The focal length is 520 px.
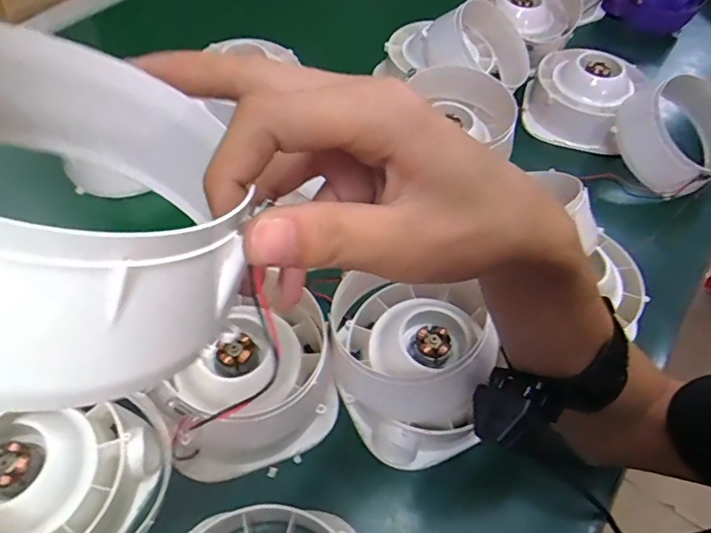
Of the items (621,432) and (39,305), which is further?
(621,432)

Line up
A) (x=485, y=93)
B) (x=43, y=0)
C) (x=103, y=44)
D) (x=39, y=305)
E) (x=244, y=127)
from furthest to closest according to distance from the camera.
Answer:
(x=103, y=44)
(x=43, y=0)
(x=485, y=93)
(x=244, y=127)
(x=39, y=305)

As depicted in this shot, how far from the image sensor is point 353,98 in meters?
0.160

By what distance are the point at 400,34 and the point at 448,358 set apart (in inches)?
17.26

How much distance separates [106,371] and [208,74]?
0.114m

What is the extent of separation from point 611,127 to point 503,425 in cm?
42.9

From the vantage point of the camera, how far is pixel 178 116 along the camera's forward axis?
199 mm

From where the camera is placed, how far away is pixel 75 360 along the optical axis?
12.8cm

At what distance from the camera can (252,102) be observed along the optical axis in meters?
0.157

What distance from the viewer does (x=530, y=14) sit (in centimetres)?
66.9

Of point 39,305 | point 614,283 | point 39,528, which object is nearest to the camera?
point 39,305

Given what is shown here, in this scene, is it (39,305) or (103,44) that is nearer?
(39,305)

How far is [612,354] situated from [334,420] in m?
0.213

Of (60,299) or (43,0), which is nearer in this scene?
(60,299)

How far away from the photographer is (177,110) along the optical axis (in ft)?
0.650

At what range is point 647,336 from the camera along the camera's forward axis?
1.600ft

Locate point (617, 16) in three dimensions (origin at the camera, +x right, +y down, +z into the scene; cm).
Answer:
(38.0, -36.2, 75.8)

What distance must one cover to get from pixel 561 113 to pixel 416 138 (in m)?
0.500

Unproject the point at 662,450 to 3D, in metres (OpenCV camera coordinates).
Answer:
(0.196, 0.117, 0.333)

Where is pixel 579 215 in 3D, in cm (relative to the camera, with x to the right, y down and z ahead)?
(19.6, -4.5, 45.8)

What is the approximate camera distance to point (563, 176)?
1.540 feet

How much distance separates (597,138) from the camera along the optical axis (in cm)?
59.9

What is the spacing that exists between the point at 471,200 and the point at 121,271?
10.9cm
